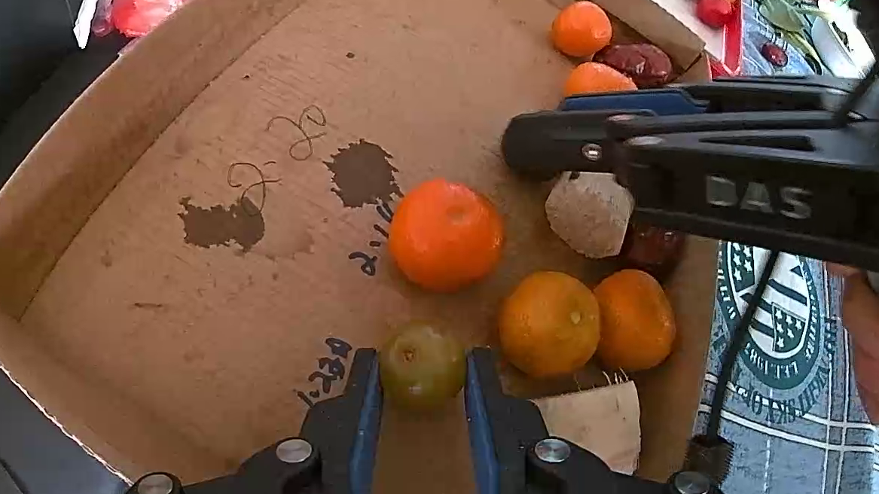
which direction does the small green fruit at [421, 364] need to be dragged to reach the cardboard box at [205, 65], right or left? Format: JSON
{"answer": "left"}

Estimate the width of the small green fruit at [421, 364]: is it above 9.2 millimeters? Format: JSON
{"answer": true}

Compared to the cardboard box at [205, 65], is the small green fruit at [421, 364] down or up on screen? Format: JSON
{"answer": "down"}

